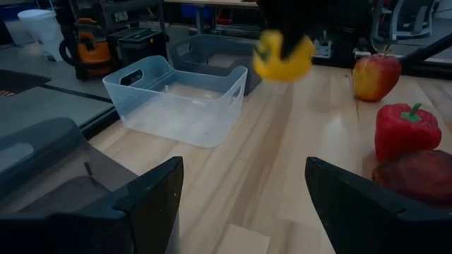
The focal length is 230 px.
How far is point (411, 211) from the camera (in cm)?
5.9
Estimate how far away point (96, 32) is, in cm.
241.7
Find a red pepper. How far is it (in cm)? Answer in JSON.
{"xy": [407, 130], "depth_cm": 25.5}
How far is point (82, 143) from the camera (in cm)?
25.8
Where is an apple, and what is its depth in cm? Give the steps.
Pixel: (377, 70)
Edges: (377, 54), (377, 101)
Span in pixels = 101 - 54 = 47 px
True span ~ 8.6 cm
Distance = focal length * true span / span in pixels = 230 * 8.6 / 47 = 42.1 cm
